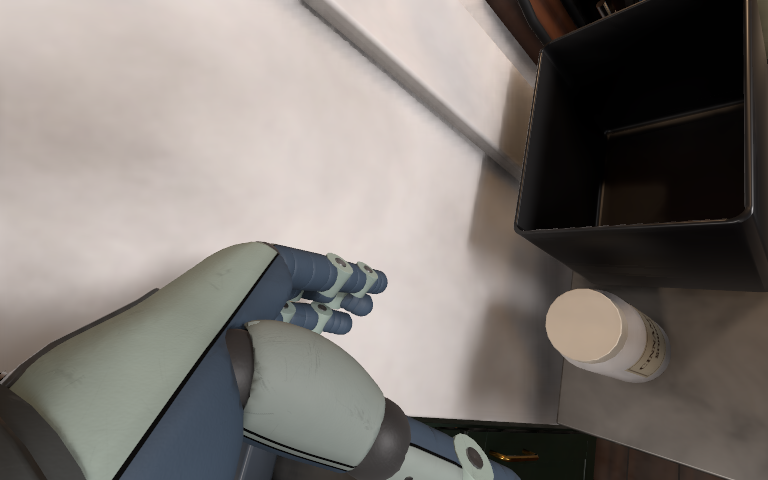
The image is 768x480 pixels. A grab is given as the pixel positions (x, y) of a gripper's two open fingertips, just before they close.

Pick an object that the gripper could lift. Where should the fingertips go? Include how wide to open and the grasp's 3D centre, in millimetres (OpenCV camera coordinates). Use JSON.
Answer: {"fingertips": [[587, 284], [613, 386]], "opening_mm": 85, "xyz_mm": [182, 78, 317]}

